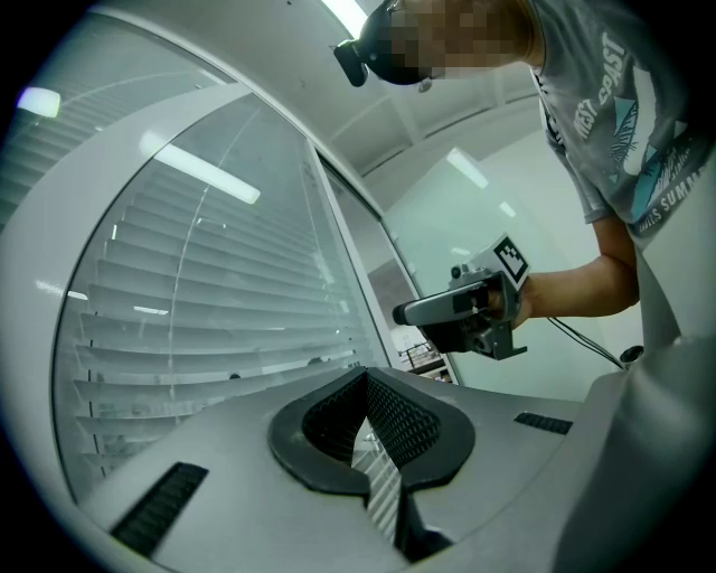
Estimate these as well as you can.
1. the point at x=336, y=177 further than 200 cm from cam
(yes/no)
No
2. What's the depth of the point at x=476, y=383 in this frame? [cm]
From where the picture was taken, the point at x=476, y=383 is about 102.3 cm away.
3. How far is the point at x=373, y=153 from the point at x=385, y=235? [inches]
Between the point at x=373, y=153 and the point at x=385, y=235, the distance is 75.0 in.
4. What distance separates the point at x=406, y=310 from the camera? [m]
The estimated depth of the point at x=406, y=310 from the camera is 0.171 m.
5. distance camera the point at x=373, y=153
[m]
The point at x=373, y=153 has a depth from the camera of 2.422 m.
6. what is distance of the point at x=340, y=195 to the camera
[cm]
In this image, the depth of the point at x=340, y=195 is roughly 131.9 cm.
